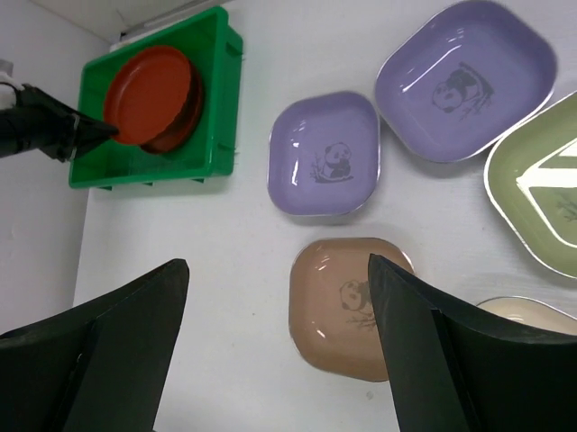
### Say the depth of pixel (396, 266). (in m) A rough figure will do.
0.12 meters

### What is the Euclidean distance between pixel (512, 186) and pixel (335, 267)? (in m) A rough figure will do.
0.20 meters

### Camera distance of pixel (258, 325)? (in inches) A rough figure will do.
18 inches

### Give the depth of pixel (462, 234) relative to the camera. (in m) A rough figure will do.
0.35 meters

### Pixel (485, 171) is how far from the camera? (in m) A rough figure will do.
0.32 meters

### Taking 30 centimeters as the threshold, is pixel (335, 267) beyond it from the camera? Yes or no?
yes

